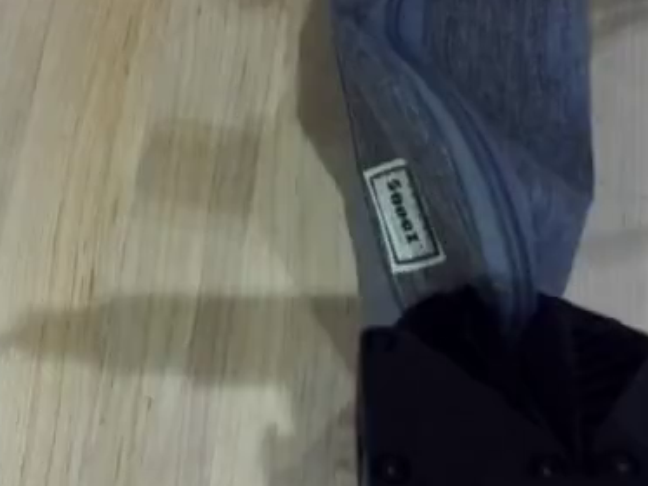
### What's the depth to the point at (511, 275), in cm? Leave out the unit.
16.7

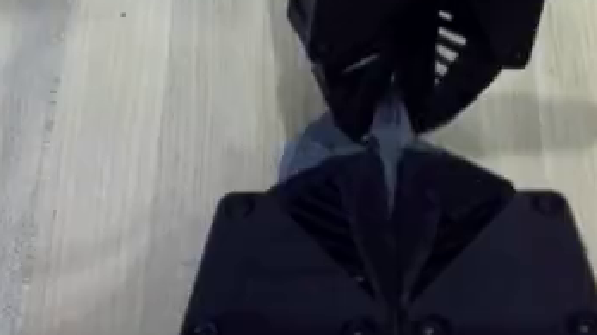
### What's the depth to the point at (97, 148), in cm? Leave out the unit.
30.0

